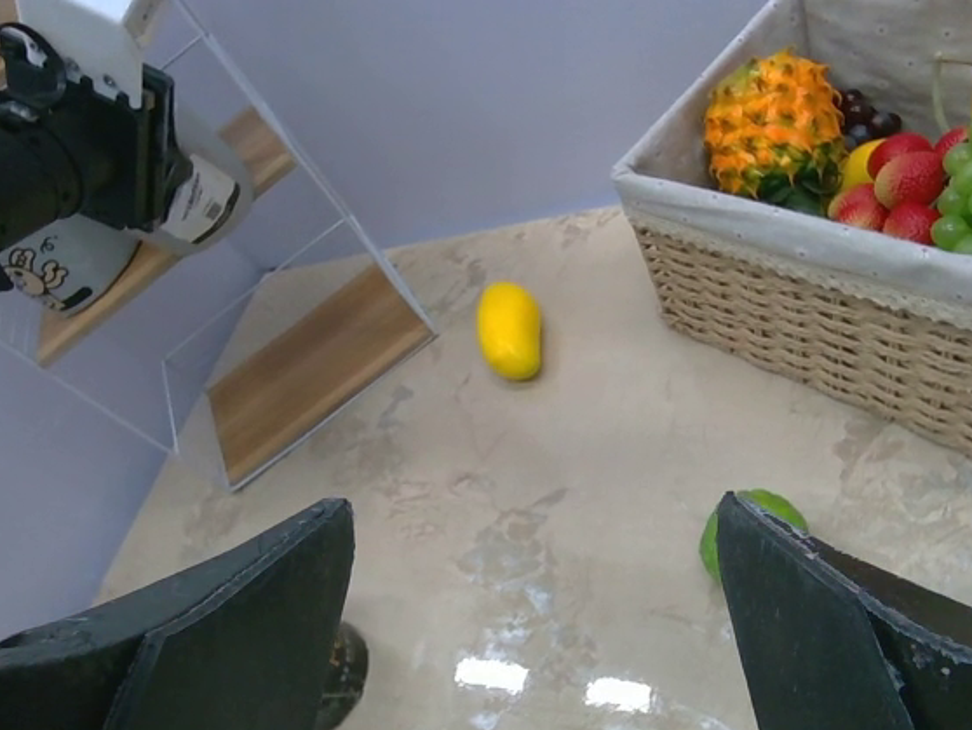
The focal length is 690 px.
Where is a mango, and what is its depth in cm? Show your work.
Position in the image: (507, 305)
Edge pixels: (478, 331), (540, 331)
Apparent size = 540 − 478 = 62 px
Physical size ≈ 6.2 cm
Depth = focal length × physical size / apparent size = 690 × 6.2 / 62 = 69.0 cm
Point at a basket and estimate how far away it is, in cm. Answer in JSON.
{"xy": [955, 347], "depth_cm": 40.6}
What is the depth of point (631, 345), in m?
0.66
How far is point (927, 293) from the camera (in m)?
0.38
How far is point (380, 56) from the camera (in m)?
0.71
